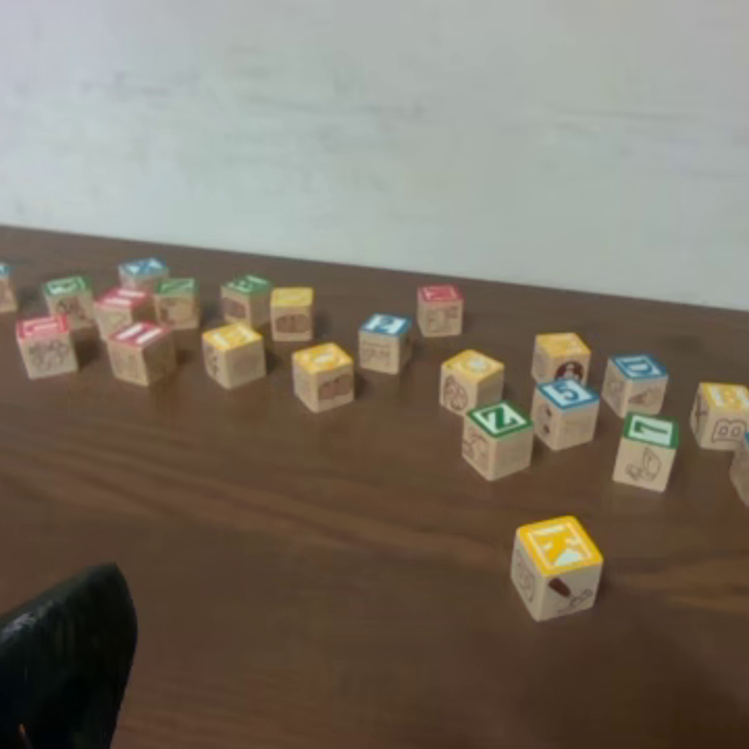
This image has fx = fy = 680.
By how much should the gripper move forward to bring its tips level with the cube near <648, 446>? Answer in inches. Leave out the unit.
9.8
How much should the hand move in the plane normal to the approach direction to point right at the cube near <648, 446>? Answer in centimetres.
10.2 right and 12.0 down
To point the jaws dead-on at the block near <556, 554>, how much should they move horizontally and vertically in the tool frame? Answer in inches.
1.6 right and 4.9 down
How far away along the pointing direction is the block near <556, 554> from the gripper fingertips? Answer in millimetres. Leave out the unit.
164
